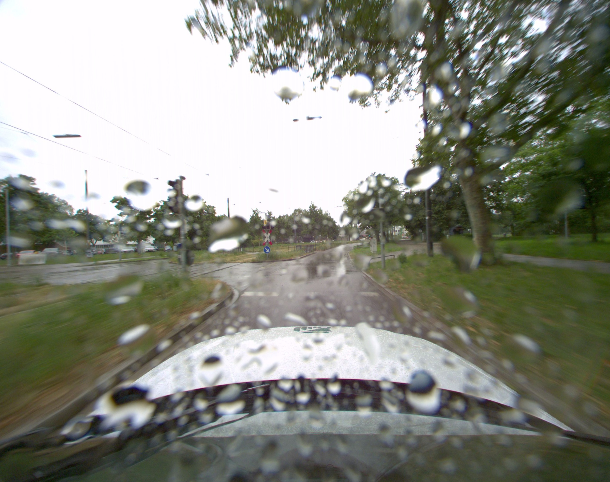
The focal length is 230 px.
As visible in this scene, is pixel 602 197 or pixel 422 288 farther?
pixel 602 197

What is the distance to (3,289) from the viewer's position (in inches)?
318

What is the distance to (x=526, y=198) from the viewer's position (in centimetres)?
1551

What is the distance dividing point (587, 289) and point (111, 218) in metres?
38.3

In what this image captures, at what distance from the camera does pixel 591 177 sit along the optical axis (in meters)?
13.8

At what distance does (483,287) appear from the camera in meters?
5.55

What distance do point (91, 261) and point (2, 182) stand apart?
10898 mm

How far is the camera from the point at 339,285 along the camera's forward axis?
25.2 ft

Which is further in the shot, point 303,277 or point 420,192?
point 420,192

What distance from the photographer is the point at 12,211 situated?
22.5m

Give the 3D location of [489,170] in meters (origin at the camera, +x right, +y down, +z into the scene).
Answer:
(6.11, -2.32, 7.73)

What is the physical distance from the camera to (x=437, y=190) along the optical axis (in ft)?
102

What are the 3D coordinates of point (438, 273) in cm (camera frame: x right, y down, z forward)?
(421, 107, 741)

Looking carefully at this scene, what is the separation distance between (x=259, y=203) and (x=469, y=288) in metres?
15.2

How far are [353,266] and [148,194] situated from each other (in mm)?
30977

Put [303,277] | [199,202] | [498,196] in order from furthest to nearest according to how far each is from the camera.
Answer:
[199,202]
[498,196]
[303,277]

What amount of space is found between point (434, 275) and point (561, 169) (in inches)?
608

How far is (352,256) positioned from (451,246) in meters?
7.83

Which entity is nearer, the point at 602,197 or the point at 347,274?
the point at 347,274

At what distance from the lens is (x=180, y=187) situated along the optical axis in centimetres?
752

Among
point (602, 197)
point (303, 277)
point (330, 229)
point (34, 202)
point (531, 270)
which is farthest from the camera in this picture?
point (330, 229)

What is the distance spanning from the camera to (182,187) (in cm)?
759

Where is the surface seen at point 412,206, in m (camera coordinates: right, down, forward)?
(16.03, -5.15, 35.59)
